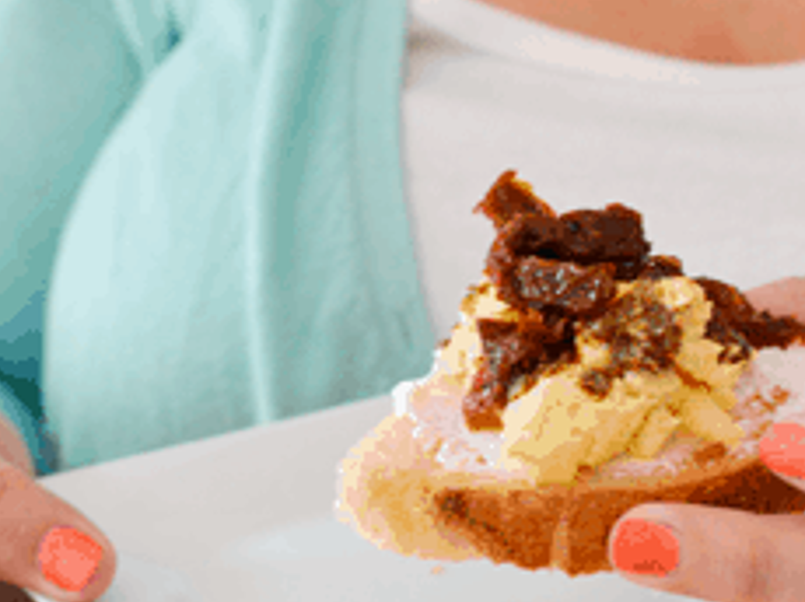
The direct distance between the slice of toast near (575, 516) and the scrambled egg near (628, 404) works out to 25 mm.
The distance from the camera to the slice of toast near (575, 516) is 494 mm.
